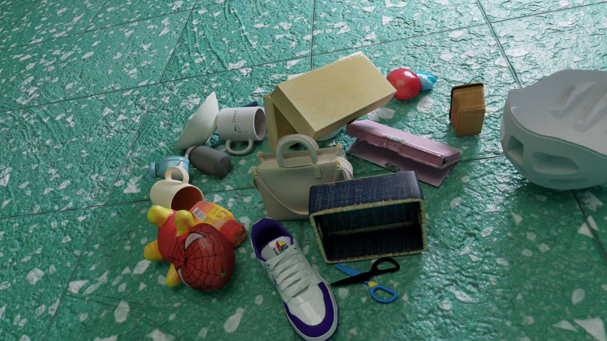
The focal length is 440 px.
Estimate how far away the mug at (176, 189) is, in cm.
95.4
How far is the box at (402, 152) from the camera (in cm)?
92.5
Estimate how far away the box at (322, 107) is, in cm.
91.5
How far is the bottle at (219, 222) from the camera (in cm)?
89.5
